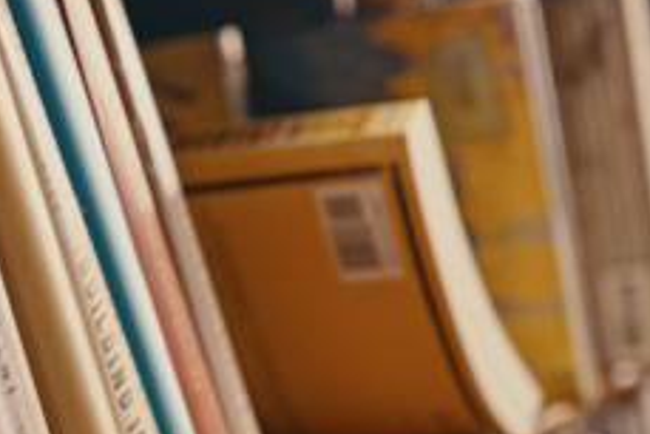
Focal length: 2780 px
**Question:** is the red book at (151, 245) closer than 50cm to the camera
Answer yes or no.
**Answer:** no

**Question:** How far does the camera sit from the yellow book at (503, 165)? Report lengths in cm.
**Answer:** 140.0

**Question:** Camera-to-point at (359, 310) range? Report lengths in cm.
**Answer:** 128.6

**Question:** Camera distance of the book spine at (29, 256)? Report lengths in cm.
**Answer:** 104.2

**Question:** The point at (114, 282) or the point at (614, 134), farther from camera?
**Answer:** point at (614, 134)

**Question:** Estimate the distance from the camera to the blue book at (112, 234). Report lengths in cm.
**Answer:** 109.4

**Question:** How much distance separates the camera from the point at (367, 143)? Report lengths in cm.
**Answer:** 124.5

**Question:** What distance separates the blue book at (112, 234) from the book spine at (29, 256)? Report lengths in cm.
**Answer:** 6.1

